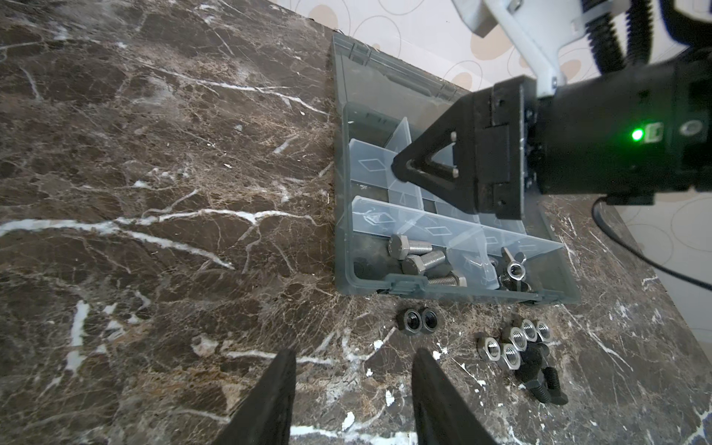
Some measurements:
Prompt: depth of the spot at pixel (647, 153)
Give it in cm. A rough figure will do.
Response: 11 cm

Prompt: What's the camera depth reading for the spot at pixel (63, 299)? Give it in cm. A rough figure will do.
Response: 16 cm

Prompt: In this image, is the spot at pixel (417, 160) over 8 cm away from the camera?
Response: yep

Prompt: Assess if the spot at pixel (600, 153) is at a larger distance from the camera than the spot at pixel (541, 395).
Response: nope

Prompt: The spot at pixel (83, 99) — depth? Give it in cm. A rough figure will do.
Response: 22 cm

